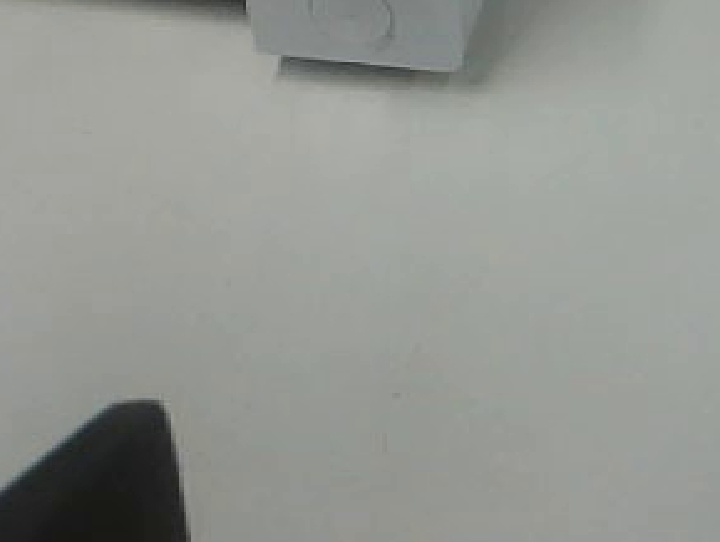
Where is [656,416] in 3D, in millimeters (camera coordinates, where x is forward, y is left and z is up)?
(444, -106, -53)

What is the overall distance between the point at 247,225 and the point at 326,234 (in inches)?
1.25

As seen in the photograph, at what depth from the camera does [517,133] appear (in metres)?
0.530

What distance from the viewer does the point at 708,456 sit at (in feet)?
1.423

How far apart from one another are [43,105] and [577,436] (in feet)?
0.870

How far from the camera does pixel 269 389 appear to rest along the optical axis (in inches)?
17.96

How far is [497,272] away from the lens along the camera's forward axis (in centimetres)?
48.6

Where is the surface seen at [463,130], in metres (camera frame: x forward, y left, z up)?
(0.531, -0.044, 0.060)

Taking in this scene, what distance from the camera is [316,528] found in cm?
42.4

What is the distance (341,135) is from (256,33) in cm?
5.8

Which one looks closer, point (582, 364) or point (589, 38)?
point (582, 364)

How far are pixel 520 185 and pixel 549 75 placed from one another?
0.223 ft

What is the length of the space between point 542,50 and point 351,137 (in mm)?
103

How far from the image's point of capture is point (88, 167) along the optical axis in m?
0.521

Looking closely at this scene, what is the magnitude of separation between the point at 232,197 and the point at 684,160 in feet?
0.624

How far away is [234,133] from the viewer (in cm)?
53.2

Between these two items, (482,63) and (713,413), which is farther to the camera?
(482,63)

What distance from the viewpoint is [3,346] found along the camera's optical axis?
1.541ft

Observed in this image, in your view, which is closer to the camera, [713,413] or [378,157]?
[713,413]

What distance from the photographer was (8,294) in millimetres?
483

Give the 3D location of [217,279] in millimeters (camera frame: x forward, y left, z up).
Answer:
(486, 53, -3)
